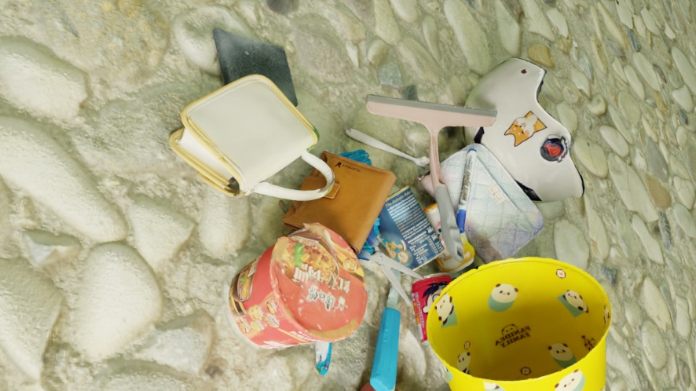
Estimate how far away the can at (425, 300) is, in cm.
104.7
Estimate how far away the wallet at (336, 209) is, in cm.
92.3
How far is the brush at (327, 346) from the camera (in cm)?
95.9
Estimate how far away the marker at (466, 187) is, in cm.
111.7
